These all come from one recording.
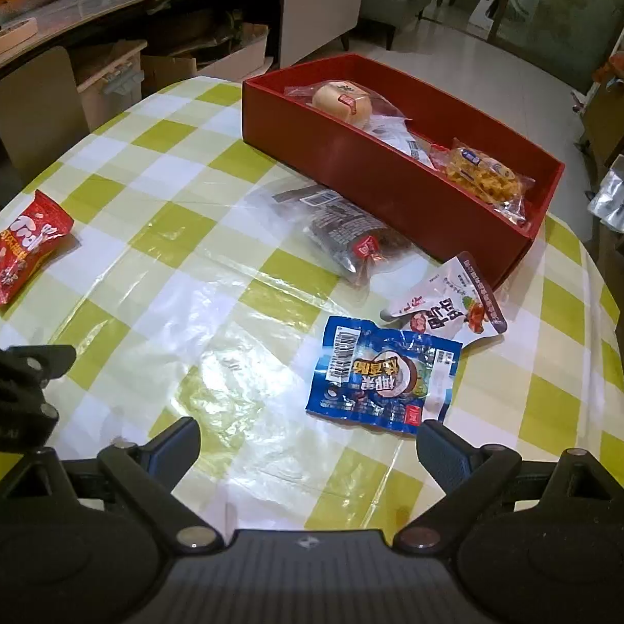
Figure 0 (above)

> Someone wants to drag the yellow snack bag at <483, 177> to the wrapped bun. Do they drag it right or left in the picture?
left
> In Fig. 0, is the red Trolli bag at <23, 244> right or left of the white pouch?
left
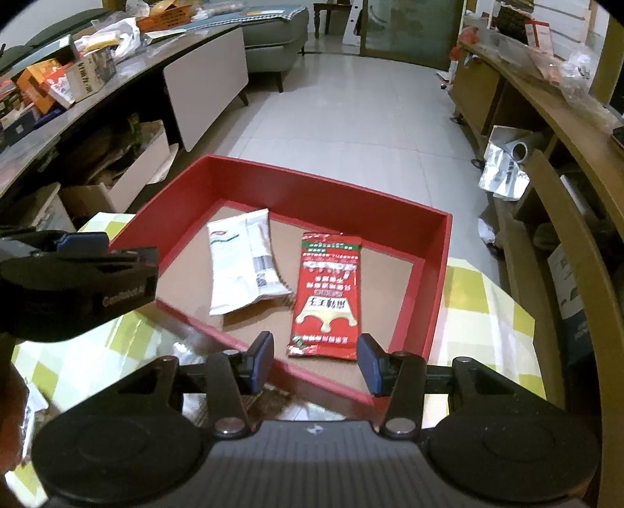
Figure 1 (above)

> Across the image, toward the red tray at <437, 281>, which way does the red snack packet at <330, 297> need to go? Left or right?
right
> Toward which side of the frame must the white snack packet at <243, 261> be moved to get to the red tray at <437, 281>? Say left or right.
right
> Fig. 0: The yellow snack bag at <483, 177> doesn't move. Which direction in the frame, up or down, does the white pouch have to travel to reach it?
up
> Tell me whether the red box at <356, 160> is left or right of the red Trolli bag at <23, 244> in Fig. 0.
right
